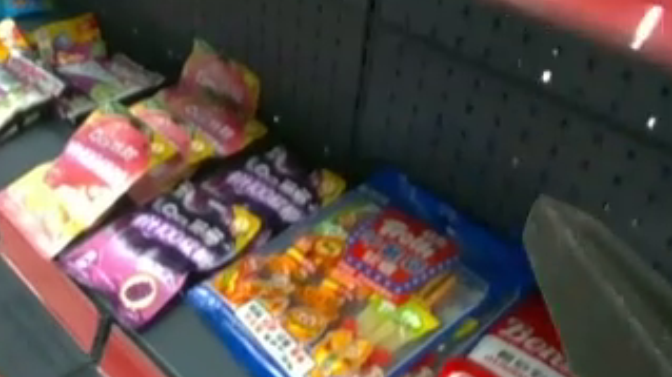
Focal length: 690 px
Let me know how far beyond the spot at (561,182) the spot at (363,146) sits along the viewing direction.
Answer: approx. 131 mm
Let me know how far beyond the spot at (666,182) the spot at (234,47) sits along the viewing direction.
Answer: approx. 254 mm
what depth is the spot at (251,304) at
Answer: approx. 534 mm
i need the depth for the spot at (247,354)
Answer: approx. 513 mm
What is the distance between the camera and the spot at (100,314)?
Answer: approx. 555 mm
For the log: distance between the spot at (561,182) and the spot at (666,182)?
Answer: approx. 75 mm
